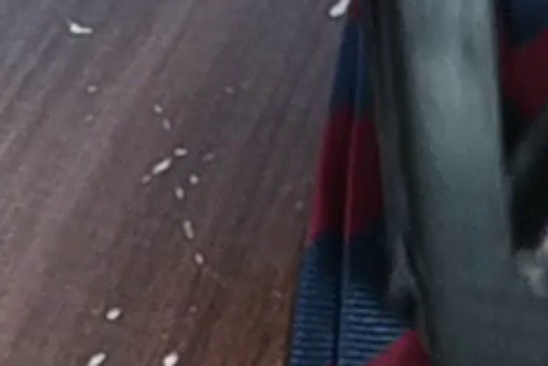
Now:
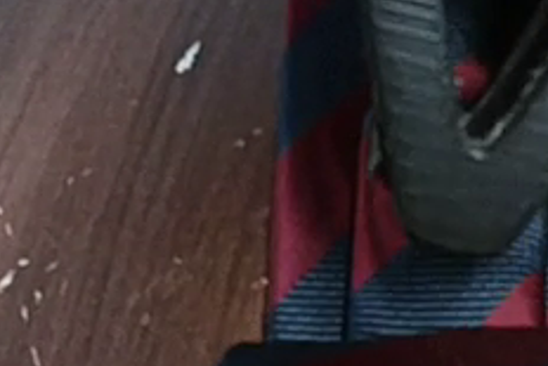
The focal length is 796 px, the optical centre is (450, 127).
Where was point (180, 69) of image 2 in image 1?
[332, 9]
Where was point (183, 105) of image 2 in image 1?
[334, 36]
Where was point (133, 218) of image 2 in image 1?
[287, 120]
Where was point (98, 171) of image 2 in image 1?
[253, 80]
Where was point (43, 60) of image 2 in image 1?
out of view
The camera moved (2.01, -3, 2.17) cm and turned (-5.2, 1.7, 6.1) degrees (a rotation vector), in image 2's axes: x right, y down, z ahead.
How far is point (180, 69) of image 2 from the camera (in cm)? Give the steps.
In image 1: (332, 9)
Lens distortion: too large to triangulate
Depth ≈ 16.5 cm
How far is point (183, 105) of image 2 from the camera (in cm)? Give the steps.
In image 1: (334, 36)
Lens distortion: too large to triangulate
Depth ≈ 16.0 cm
